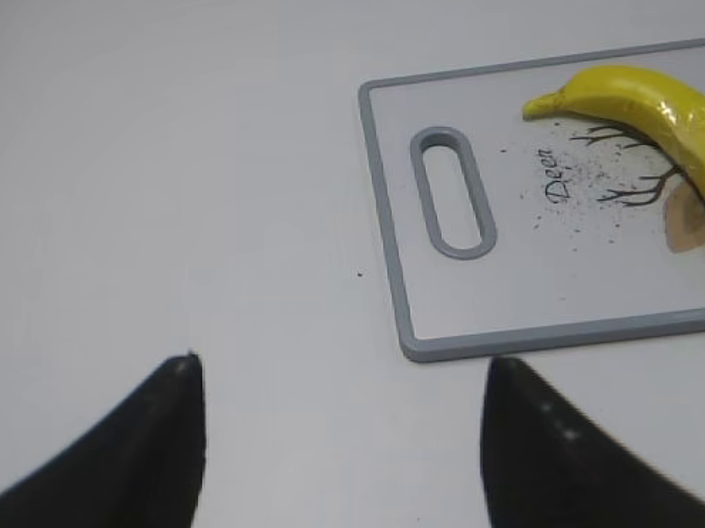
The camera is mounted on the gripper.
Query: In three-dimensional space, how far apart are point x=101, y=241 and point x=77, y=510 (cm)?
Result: Approx. 39 centimeters
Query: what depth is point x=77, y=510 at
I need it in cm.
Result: Approx. 7 centimeters
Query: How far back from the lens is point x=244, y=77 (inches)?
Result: Approx. 21 inches
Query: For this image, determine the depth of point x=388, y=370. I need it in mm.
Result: Approx. 374 millimeters
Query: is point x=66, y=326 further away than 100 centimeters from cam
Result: No
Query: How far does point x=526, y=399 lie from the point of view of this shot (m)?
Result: Approx. 0.10 meters
